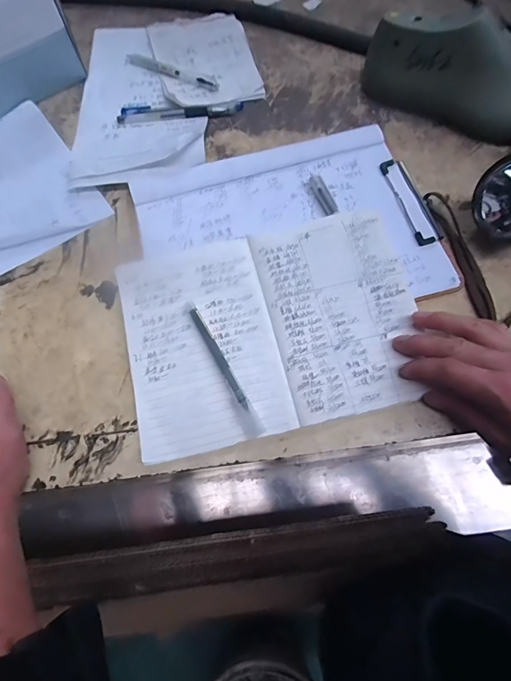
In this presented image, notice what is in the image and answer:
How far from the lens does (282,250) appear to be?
37.5 centimetres

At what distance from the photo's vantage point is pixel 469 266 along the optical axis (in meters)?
0.38

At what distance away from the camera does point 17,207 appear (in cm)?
43.0

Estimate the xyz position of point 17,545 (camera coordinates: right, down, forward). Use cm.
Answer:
(-17.7, 15.3, 28.0)

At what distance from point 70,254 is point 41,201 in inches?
3.28

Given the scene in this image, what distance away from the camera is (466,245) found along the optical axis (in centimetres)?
39.0

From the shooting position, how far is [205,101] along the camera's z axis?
1.578 ft

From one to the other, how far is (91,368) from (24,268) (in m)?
0.14

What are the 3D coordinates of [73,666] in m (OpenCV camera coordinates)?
(-0.123, 0.220, 0.254)

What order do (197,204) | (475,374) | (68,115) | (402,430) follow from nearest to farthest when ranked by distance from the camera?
(475,374) < (402,430) < (197,204) < (68,115)

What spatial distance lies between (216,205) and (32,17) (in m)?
0.30

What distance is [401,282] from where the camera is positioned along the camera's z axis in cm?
35.9

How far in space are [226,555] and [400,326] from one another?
0.31m

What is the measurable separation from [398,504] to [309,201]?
0.52 meters

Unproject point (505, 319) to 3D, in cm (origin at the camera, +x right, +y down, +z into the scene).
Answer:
(24.0, -2.0, 36.1)

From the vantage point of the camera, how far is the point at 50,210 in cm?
42.9

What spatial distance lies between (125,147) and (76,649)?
48.2 centimetres

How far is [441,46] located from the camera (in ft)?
1.37

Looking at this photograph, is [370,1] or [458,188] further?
[370,1]

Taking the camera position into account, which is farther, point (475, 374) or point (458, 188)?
point (458, 188)

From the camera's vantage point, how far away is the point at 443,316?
0.32 metres

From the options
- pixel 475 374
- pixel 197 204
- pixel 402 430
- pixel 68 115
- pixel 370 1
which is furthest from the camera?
pixel 370 1

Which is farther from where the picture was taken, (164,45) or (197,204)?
(164,45)
